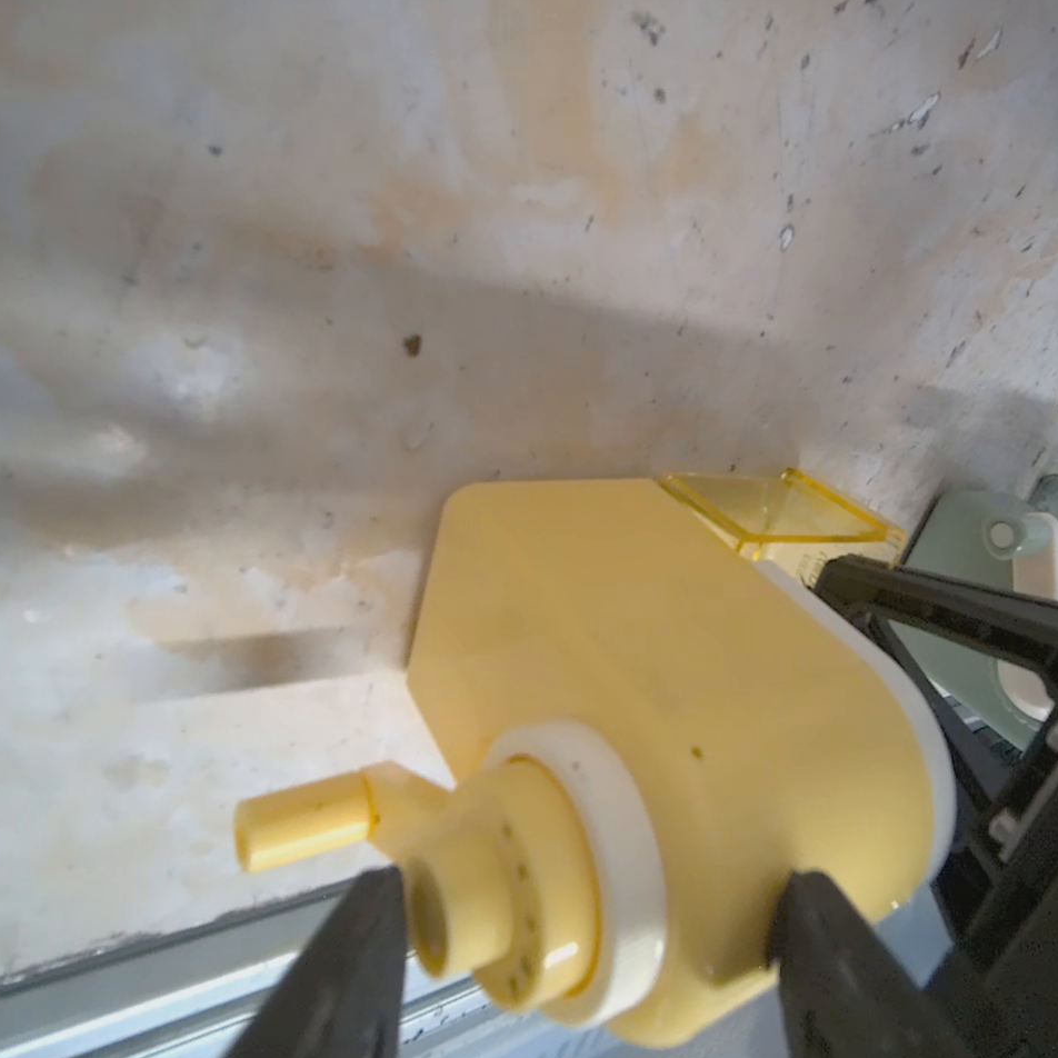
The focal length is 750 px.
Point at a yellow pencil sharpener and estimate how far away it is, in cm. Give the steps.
Position in the image: (658, 666)
Edges: (421, 599), (883, 916)
Size in the image = √((883 - 421)² + (916 - 599)²) = 560 px
Actual size ≈ 8.7 cm
Distance from the camera = focal length × actual size / size in the image = 750 × 8.7 / 560 = 11.7 cm
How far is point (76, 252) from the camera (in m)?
0.090
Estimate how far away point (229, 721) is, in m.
0.134
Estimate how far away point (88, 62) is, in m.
0.083
